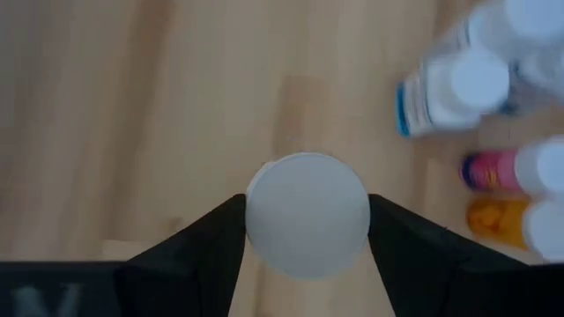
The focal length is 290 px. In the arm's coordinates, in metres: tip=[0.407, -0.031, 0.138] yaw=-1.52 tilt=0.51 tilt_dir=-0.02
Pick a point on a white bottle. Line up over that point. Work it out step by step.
White bottle: pixel (455, 92)
Going straight down, the gripper lands at: (310, 210)
Error right in the picture: about 0.102 m
Error up in the picture: about 0.074 m
Picture right, in the arm's axes = (cos(yaw), sin(yaw)) = (cos(-1.52), sin(-1.52)) = (0.051, -0.999)
Picture up, in the arm's axes = (-sin(yaw), cos(yaw)) = (0.999, 0.051)
Move = error right * picture right + error up * picture up = 0.102 * (0.051, -0.999) + 0.074 * (0.999, 0.051) = (0.079, -0.098) m
New position = tip + move = (0.407, -0.031) + (0.079, -0.098) = (0.486, -0.129) m
Distance to move = sqrt(0.079^2 + (-0.098)^2) = 0.126 m
Lined up before the move (within 0.02 m)? 0.126 >= 0.02, so no
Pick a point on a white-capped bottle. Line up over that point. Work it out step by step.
White-capped bottle: pixel (538, 71)
Going straight down, the gripper lands at: (310, 210)
Error right in the picture: about 0.175 m
Error up in the picture: about 0.097 m
Picture right, in the arm's axes = (cos(yaw), sin(yaw)) = (cos(-1.52), sin(-1.52)) = (0.051, -0.999)
Picture up, in the arm's axes = (-sin(yaw), cos(yaw)) = (0.999, 0.051)
Move = error right * picture right + error up * picture up = 0.175 * (0.051, -0.999) + 0.097 * (0.999, 0.051) = (0.106, -0.170) m
New position = tip + move = (0.407, -0.031) + (0.106, -0.170) = (0.513, -0.201) m
Distance to move = sqrt(0.106^2 + (-0.170)^2) = 0.200 m
Lined up before the move (within 0.02 m)? 0.200 >= 0.02, so no
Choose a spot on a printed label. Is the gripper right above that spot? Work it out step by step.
Printed label: pixel (488, 166)
Going straight down, the gripper lands at: (310, 210)
Error right in the picture: about 0.162 m
Error up in the picture: about 0.034 m
Picture right, in the arm's axes = (cos(yaw), sin(yaw)) = (cos(-1.52), sin(-1.52)) = (0.051, -0.999)
Picture up, in the arm's axes = (-sin(yaw), cos(yaw)) = (0.999, 0.051)
Move = error right * picture right + error up * picture up = 0.162 * (0.051, -0.999) + 0.034 * (0.999, 0.051) = (0.042, -0.160) m
New position = tip + move = (0.407, -0.031) + (0.042, -0.160) = (0.449, -0.191) m
Distance to move = sqrt(0.042^2 + (-0.160)^2) = 0.165 m
Lined up (within 0.02 m)? 0.165 >= 0.02, so no
